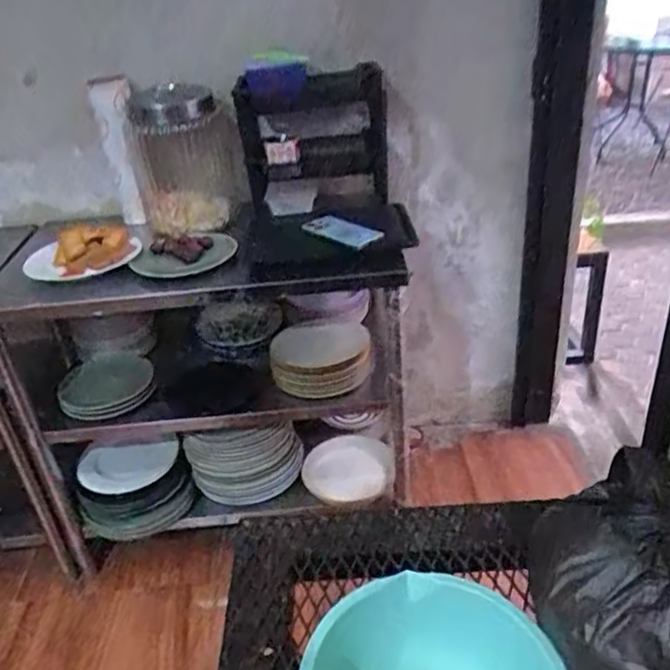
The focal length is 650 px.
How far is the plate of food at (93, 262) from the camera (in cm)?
128.2
